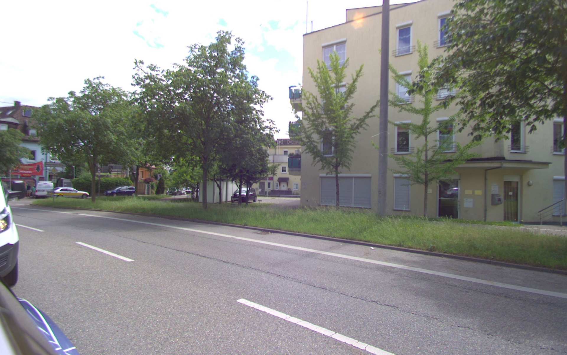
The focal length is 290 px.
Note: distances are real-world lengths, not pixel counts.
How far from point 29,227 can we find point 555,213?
79.6ft

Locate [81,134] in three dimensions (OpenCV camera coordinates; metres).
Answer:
(-13.60, -2.81, 20.27)

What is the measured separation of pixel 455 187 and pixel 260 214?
11017 millimetres

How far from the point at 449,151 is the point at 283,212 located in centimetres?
1020

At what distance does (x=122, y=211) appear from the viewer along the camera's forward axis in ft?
55.2

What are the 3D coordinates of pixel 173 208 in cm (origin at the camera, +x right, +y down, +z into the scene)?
(-571, 167, 1597)

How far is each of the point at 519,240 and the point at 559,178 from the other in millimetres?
12937

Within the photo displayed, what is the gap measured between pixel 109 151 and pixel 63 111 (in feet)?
15.5

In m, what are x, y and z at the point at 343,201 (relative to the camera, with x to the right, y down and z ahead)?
(4.26, 1.61, 19.36)

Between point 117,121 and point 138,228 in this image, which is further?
point 117,121

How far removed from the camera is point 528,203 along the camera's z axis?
50.8 ft

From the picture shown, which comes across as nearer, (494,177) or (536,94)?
(536,94)

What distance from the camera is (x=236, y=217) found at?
1204 cm

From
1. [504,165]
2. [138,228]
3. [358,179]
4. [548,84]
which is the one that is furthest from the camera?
[358,179]

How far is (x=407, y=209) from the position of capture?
17.3 m

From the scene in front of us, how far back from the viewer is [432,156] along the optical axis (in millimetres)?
13552

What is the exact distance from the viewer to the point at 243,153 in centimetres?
1386

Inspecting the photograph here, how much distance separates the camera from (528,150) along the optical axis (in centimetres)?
1555

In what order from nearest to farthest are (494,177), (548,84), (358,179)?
1. (548,84)
2. (494,177)
3. (358,179)

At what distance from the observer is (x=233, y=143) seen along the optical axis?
45.8ft

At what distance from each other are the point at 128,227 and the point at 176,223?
6.71 ft

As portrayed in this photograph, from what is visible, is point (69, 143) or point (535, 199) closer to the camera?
point (535, 199)

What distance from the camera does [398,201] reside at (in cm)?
1750
